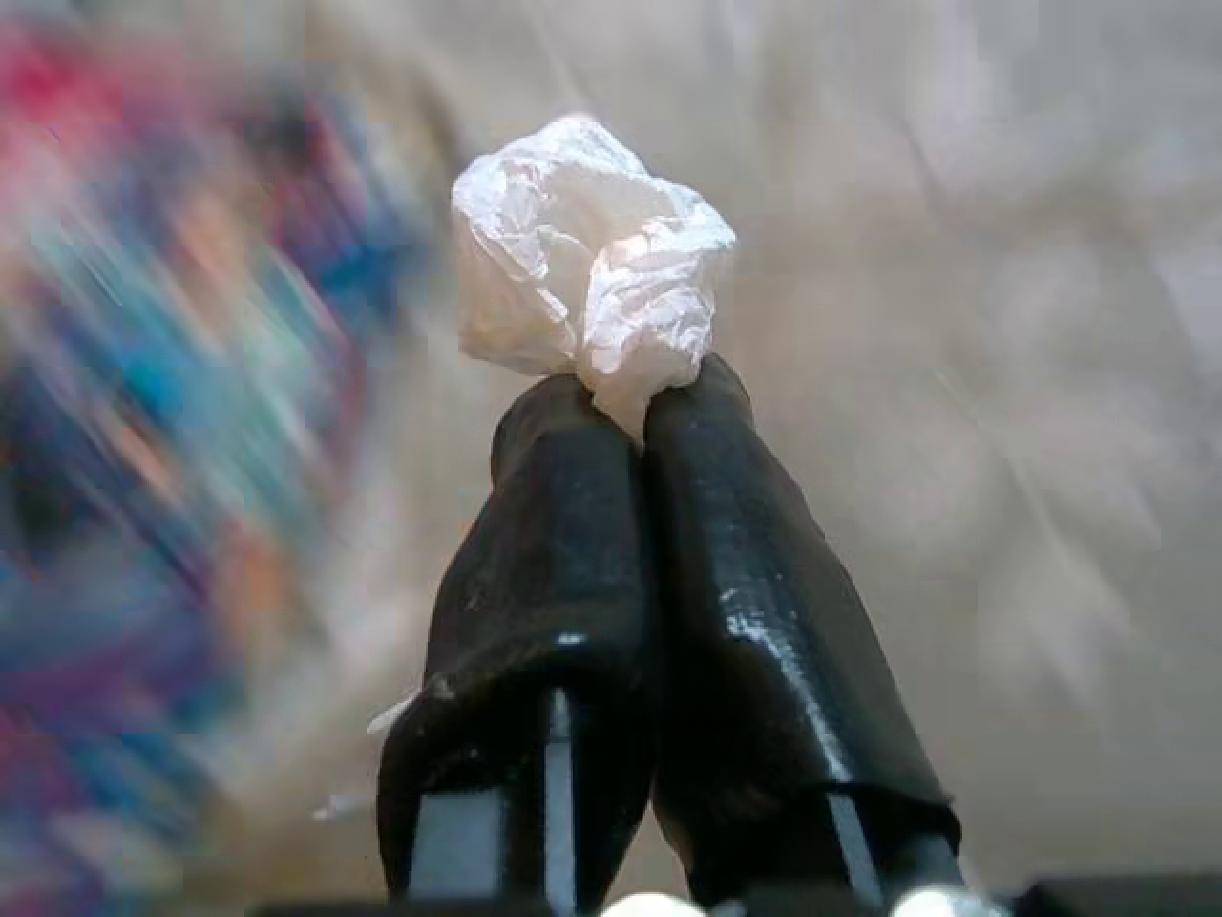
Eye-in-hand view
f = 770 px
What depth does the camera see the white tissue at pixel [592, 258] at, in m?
Looks like 0.081m.
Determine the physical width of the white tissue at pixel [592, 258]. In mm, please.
That'd be about 31mm.
